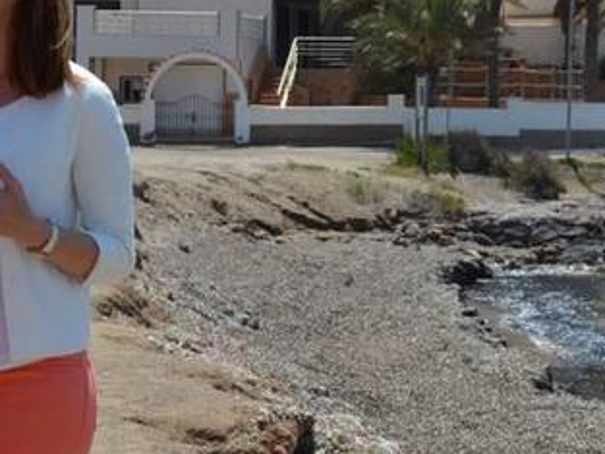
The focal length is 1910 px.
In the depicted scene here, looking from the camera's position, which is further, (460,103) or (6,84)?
(460,103)

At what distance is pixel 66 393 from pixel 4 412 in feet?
0.48

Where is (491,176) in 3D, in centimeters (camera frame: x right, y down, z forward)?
(414, -110, 4151)

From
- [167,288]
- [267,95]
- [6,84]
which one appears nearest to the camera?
[6,84]

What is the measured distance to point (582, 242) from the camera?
37.2m

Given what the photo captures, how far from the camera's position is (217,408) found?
1063cm

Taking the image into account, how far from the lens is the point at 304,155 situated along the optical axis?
40174mm

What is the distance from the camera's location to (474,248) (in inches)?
1400

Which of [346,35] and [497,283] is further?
[346,35]

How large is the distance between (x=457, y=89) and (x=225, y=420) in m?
38.0

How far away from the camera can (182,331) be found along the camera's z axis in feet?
55.4

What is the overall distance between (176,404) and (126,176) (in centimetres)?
616

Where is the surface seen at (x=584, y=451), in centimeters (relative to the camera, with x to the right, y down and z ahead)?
(228, 181, 1540)

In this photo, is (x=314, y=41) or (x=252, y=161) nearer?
(x=252, y=161)

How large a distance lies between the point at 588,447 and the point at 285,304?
9.40 m

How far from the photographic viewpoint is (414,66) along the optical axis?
44811mm

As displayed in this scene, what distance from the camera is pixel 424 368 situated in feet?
66.7

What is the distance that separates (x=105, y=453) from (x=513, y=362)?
40.4ft

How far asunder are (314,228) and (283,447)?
948 inches

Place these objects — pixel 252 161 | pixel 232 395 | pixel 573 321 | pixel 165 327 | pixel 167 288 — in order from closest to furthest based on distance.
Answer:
pixel 232 395 < pixel 165 327 < pixel 167 288 < pixel 573 321 < pixel 252 161

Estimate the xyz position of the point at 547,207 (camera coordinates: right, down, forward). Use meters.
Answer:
(5.03, -0.40, 38.98)

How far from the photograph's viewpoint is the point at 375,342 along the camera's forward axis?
22.3m

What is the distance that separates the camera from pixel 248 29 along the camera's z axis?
4608cm
